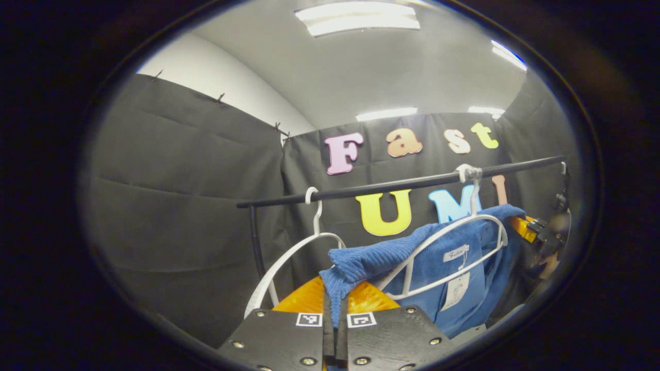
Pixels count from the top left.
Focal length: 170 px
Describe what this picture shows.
A black gripper with orange fingers holds part of a blue garment on a white hanger beneath a black clothes rail, with another white hanger to the left and colourful letters on a dark backdrop behind.
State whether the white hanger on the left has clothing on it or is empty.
It is empty.
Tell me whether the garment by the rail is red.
No, it's blue.
Give the 3D distance separating the spot at pixel column 298, row 155 and the rail @ column 392, row 184. (Unit: millimetres) Answer in JSON.
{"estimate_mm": 1108}
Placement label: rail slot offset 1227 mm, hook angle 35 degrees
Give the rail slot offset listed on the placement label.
1227 mm
